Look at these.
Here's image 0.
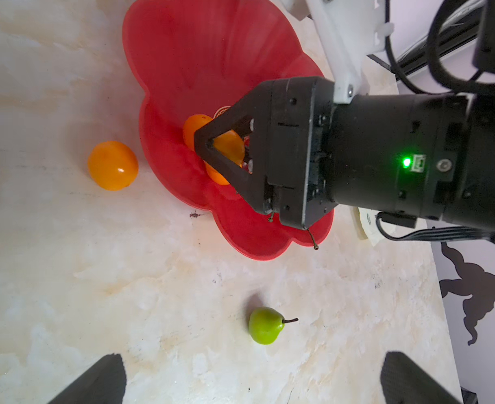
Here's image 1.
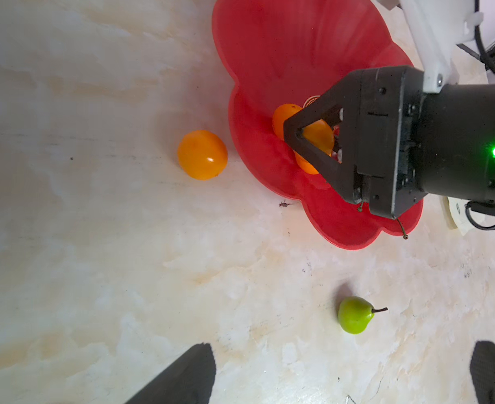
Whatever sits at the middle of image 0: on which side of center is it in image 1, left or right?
Right
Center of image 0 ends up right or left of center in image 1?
Right
